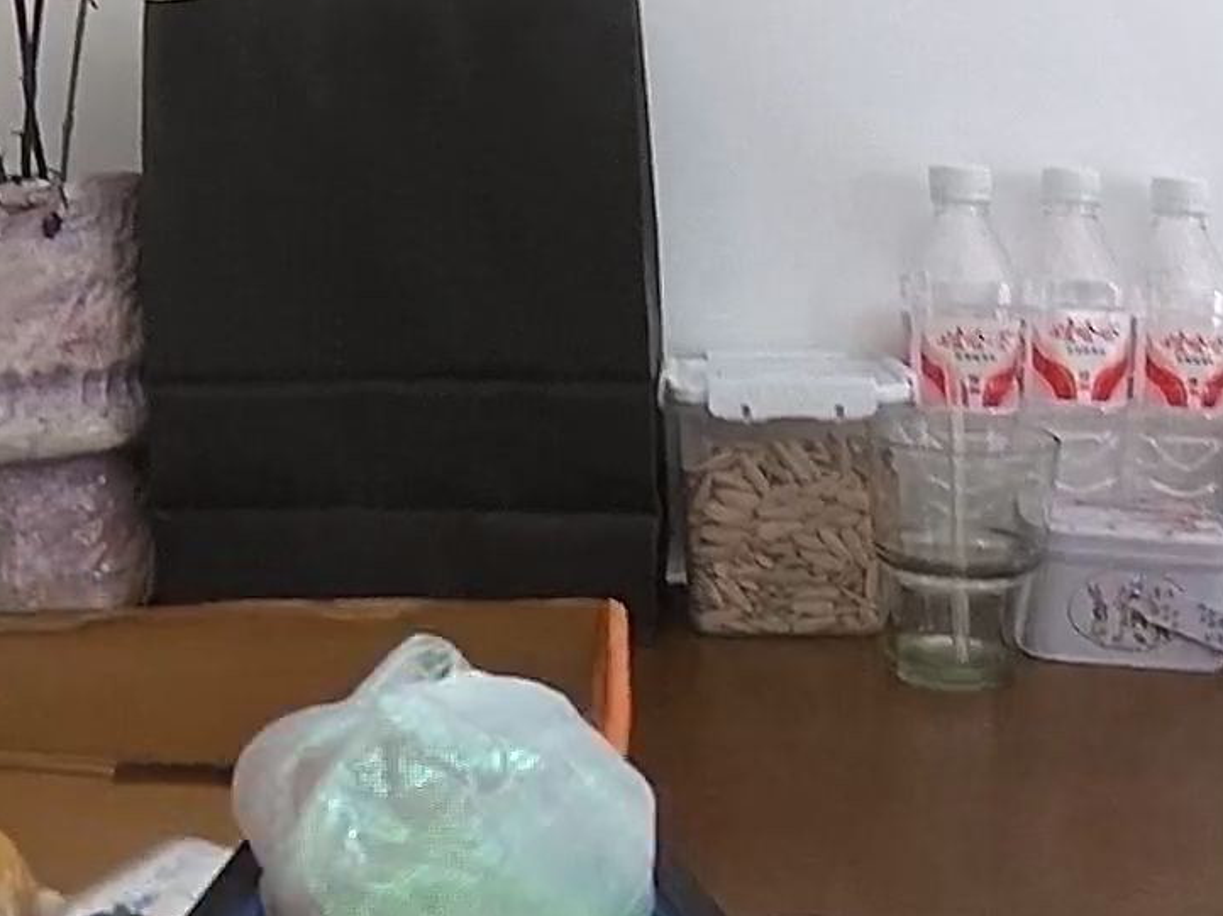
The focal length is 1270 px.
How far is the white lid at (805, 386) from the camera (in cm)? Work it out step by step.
Actual size ≈ 11.7 cm
Opposite edges: (666, 386), (913, 386)
Size in pixels = 913 - 666 = 247 px
Distance from the camera = focal length * actual size / size in pixels = 1270 * 11.7 / 247 = 60.2 cm
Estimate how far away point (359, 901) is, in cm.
11.3
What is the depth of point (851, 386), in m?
0.557
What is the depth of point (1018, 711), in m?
0.500
